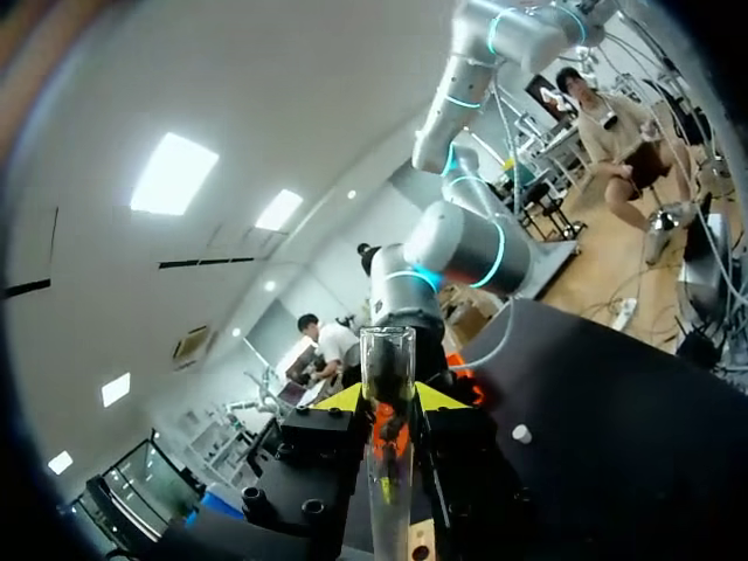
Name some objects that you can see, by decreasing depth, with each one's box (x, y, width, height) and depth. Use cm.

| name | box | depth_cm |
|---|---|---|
| ceiling light panel | [256, 189, 47, 42] | 289.9 |
| cardboard box | [449, 304, 41, 42] | 223.4 |
| small white cap | [512, 424, 20, 20] | 26.0 |

